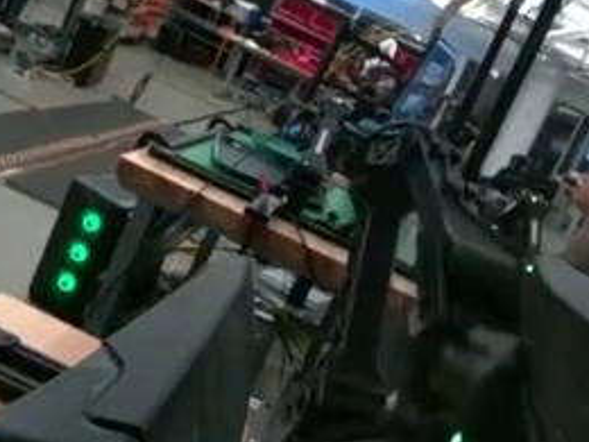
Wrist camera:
Query: How far away does point <116, 216> sit from the point where this was shot?
Result: 2.46 m or so.
Query: How far away does point <107, 257> sit from the point where this was shot?
Result: 2.49 m or so.
Query: How far away does point <565, 329> sit from the point where this was shot?
Result: 0.09 m or so.
Query: How far away does point <551, 141> sit from the point where this was shot?
Result: 5.32 m or so.
Query: How far away does point <69, 80> sit from the point where this was shot?
Result: 5.53 m or so.
Query: How far away does point <180, 96> sit from the point where this was shot?
Result: 5.86 m or so.
Query: Camera distance of point <146, 5>?
Result: Estimated at 5.59 m.
Query: Any idea how far point <69, 80> is from point <116, 216>?
Result: Estimated: 3.42 m.
